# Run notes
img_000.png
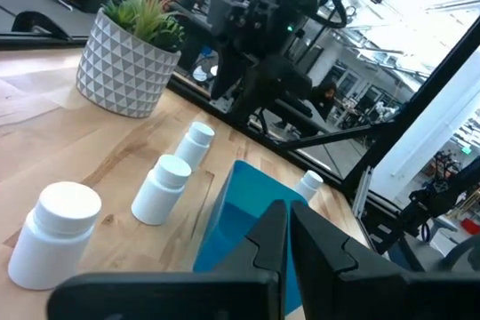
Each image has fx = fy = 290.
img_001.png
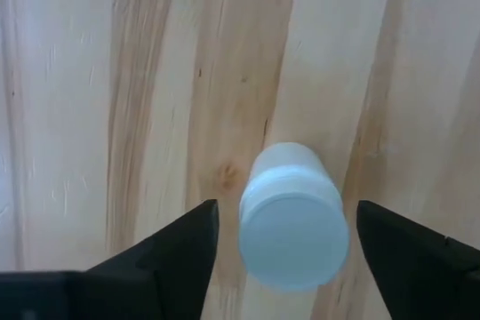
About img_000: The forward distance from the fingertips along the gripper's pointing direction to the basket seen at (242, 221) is 28.2 cm.
